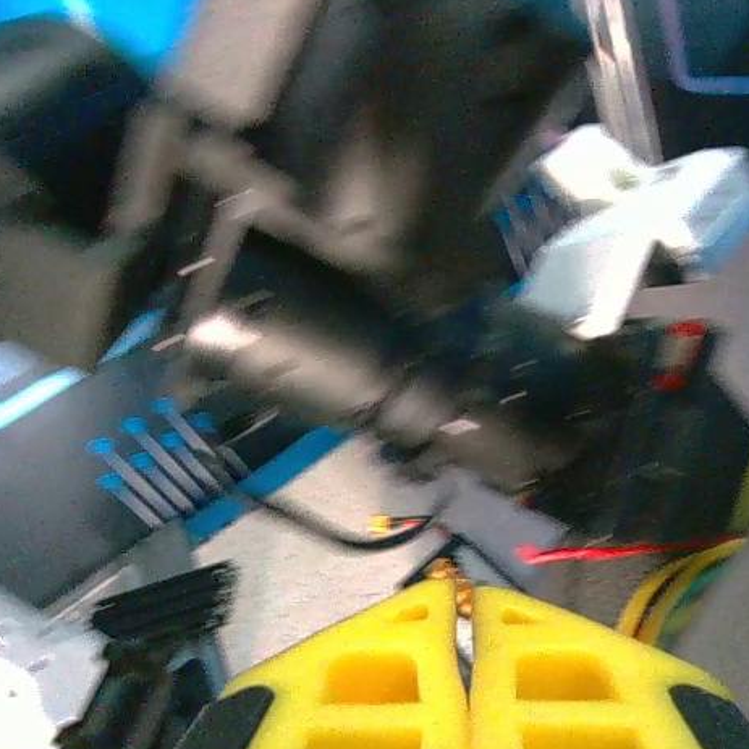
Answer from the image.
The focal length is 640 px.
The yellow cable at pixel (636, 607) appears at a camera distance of 22.2 cm.
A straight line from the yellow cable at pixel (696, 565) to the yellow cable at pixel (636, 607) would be 2.6 cm long.
